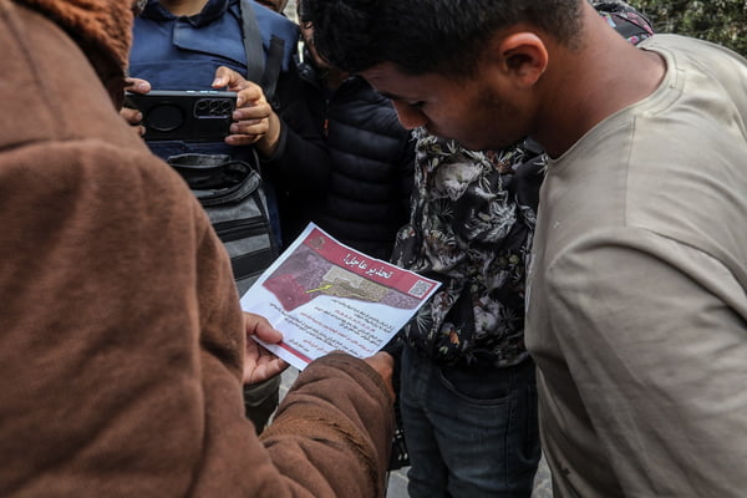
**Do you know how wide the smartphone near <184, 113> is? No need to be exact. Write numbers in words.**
eight centimetres

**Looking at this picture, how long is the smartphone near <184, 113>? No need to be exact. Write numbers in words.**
sixteen centimetres

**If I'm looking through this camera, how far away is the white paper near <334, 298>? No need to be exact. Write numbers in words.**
one hundred twenty-nine centimetres

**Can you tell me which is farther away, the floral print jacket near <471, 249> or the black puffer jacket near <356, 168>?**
the black puffer jacket

